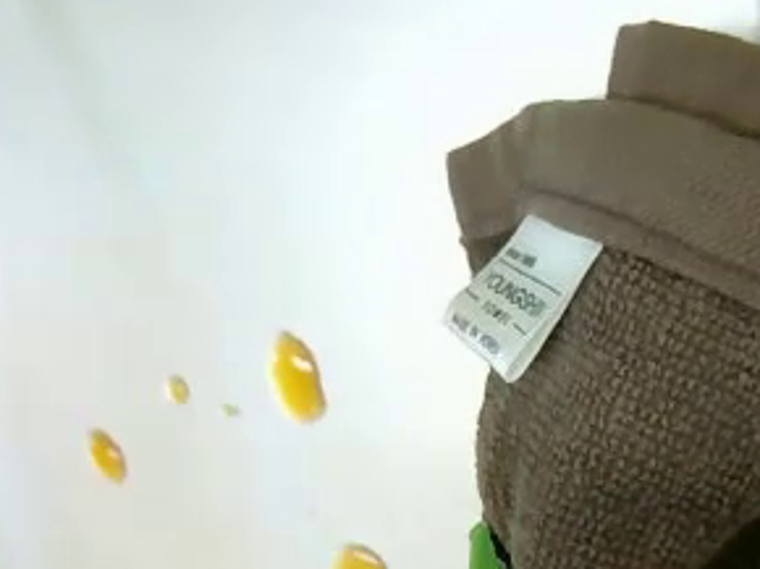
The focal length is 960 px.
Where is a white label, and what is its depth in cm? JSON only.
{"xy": [514, 302], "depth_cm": 12.0}
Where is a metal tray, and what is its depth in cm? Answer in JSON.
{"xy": [148, 61], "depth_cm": 22.5}
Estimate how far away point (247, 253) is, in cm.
22.5
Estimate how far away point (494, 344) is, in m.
0.12
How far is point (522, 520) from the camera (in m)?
0.11
